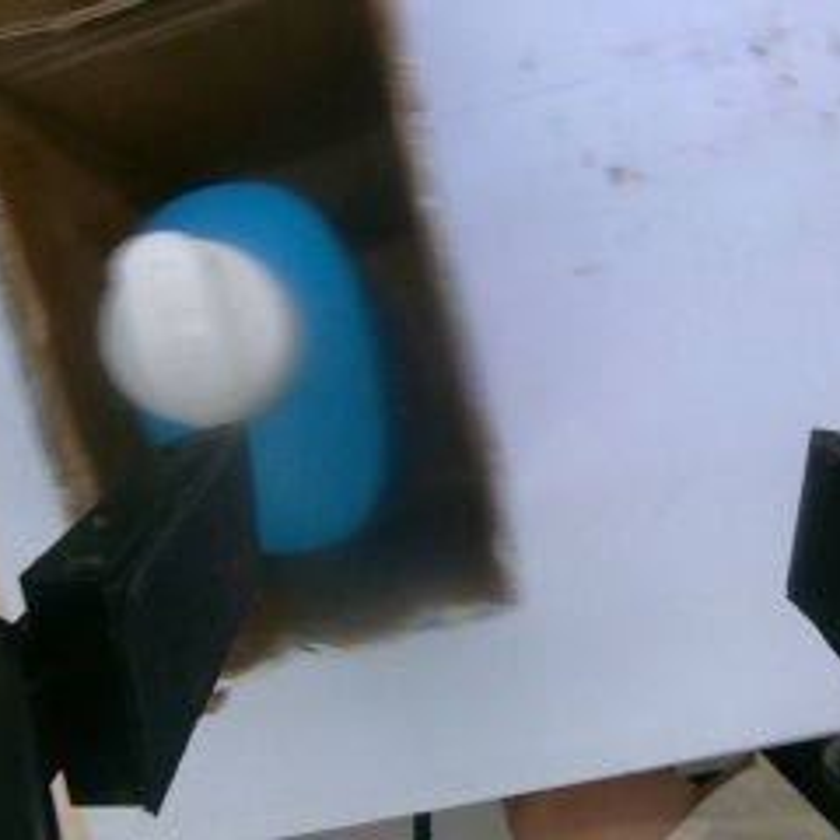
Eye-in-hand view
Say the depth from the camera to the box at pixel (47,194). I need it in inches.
7.4 in
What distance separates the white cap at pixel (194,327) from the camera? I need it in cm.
12.8 cm
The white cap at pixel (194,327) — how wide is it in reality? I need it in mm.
33 mm
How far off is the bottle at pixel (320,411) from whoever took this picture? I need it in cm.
15.4 cm
